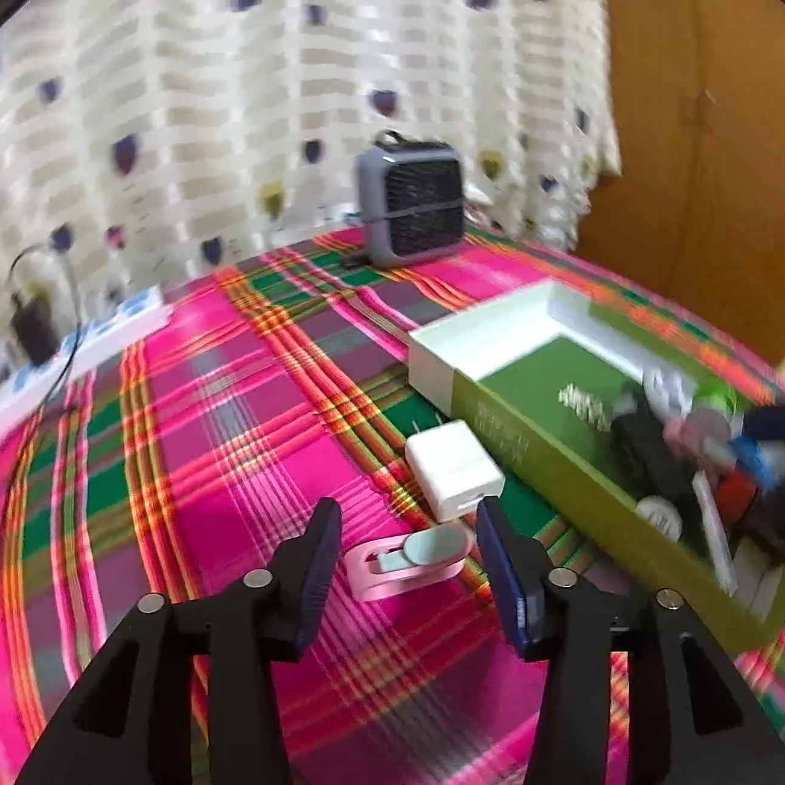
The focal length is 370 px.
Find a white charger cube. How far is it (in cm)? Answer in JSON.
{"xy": [455, 473], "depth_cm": 15.9}
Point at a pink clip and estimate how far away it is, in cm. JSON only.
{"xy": [371, 584], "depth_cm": 12.4}
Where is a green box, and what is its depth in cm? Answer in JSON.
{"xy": [549, 309], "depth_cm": 27.8}
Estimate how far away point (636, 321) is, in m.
0.221
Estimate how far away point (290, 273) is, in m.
0.376
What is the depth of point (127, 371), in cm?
26.1
